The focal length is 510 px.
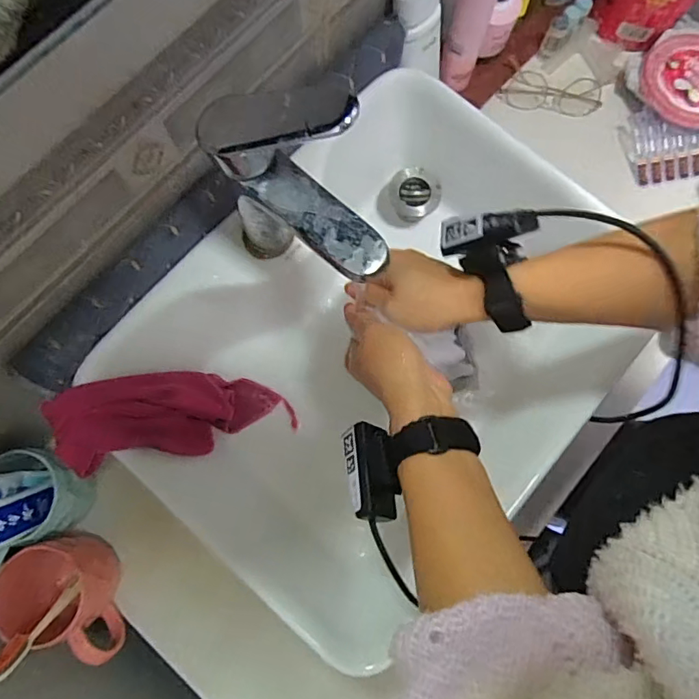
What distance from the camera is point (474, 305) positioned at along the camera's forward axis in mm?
394

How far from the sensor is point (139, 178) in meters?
0.397

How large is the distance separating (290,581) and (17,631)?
0.241 metres

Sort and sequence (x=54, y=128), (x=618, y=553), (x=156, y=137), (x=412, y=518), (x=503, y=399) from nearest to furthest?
1. (x=618, y=553)
2. (x=412, y=518)
3. (x=156, y=137)
4. (x=503, y=399)
5. (x=54, y=128)

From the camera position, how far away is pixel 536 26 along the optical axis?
2.181ft

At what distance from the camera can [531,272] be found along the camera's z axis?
37.2cm

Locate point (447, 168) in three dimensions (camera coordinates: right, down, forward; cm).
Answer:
(10.7, -19.7, 55.4)

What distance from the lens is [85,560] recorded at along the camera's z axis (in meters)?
0.461

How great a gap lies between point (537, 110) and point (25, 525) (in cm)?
73.8

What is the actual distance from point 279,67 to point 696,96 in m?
0.521

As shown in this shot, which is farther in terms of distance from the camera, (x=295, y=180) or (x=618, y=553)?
(x=295, y=180)

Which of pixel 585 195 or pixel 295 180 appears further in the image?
pixel 585 195

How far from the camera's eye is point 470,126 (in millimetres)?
522

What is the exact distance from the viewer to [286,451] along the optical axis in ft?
1.746

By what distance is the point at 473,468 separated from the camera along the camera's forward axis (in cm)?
34.6

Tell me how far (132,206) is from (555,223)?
0.412 metres

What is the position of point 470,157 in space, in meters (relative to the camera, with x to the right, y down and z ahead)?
(0.128, -0.204, 0.540)

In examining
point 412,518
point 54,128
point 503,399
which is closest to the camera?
point 412,518

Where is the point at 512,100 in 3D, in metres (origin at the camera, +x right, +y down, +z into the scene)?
(0.212, -0.324, 0.661)

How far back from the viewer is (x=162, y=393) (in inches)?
18.59

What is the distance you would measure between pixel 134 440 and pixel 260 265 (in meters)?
0.191

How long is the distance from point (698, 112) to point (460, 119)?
326 mm

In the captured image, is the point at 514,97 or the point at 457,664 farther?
the point at 514,97
